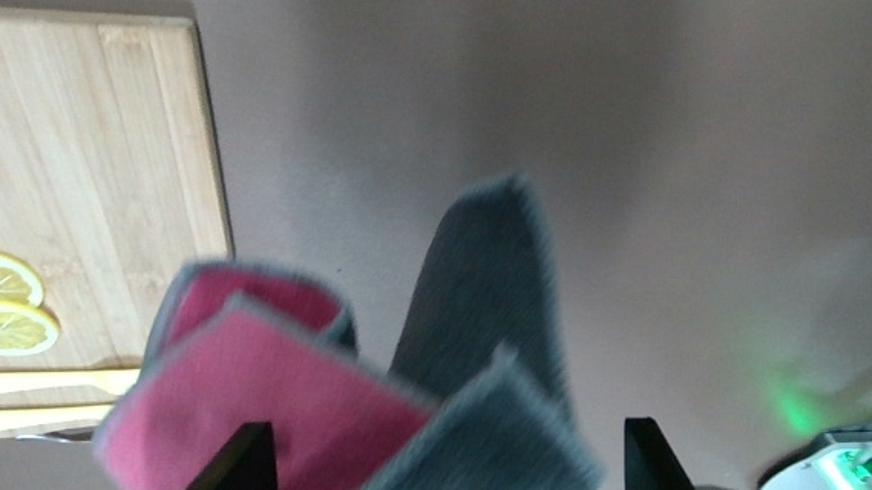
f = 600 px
Prompt: Would moving the gripper 0.093 m in its pointing direction leave it still before the wooden board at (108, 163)?
1: No
2: Yes
Response: 2

Prompt: If the end effector should aim straight at the wooden board, what in-plane move is needed?
1: 0.196 m to the right; 0.067 m down
2: 0.196 m to the right; 0.067 m up
3: 0.196 m to the left; 0.067 m up
4: 0.196 m to the left; 0.067 m down
Response: 3

